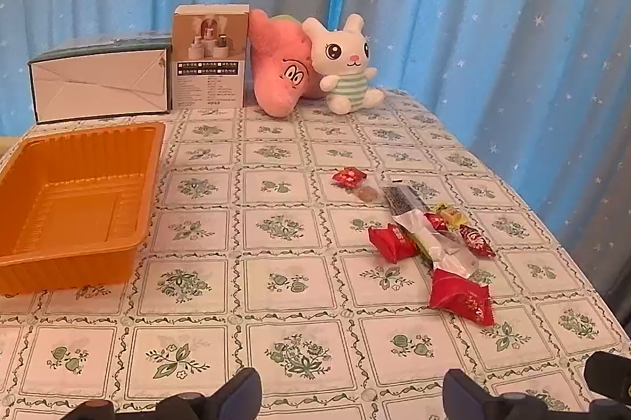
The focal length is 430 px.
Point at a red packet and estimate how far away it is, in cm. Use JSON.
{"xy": [462, 296], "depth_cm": 39.5}
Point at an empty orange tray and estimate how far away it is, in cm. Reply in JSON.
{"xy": [62, 204], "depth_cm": 44.5}
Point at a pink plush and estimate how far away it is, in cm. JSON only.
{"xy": [283, 71], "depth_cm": 69.7}
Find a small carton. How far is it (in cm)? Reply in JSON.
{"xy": [210, 60], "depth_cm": 65.0}
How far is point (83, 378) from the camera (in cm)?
28.9
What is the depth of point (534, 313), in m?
0.433
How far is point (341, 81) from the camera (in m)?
0.713
